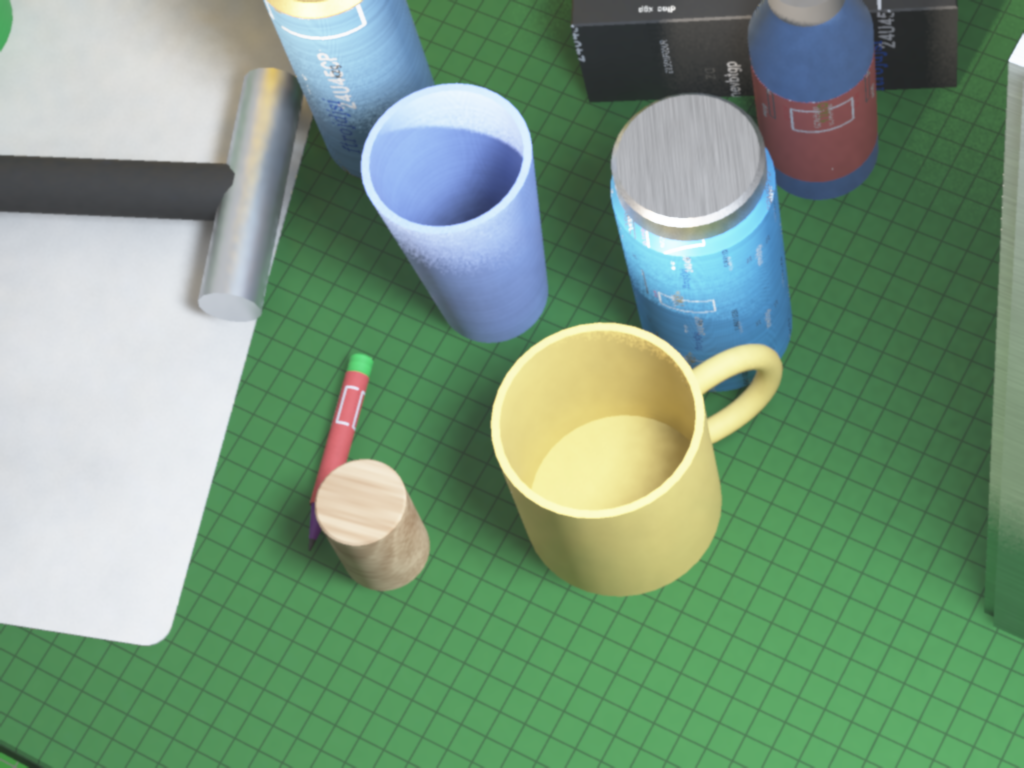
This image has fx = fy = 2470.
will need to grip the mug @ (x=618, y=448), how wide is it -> Around 9.7cm.
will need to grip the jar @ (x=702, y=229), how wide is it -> Around 5.9cm.
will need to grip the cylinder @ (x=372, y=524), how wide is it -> Around 3.5cm.
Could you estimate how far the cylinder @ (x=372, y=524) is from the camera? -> Around 94.2cm.
